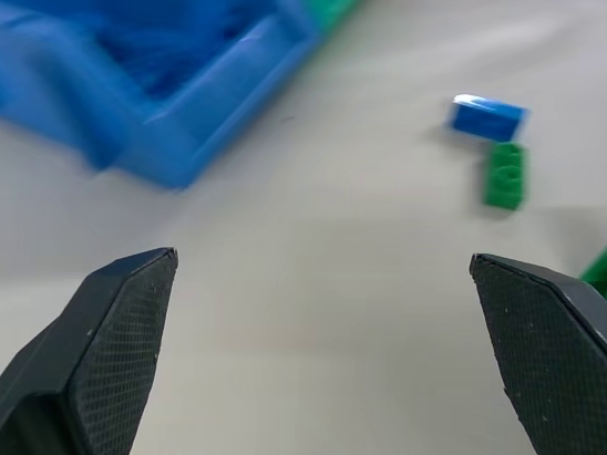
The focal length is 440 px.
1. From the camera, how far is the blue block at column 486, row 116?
215 mm
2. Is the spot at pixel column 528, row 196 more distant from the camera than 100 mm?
yes
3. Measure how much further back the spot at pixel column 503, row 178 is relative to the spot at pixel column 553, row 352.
121 mm
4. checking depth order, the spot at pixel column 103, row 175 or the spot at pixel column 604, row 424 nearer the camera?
the spot at pixel column 604, row 424
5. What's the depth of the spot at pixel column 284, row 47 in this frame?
219 mm
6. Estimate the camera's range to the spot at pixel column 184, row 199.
204 mm
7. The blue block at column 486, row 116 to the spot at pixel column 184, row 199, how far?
151 mm
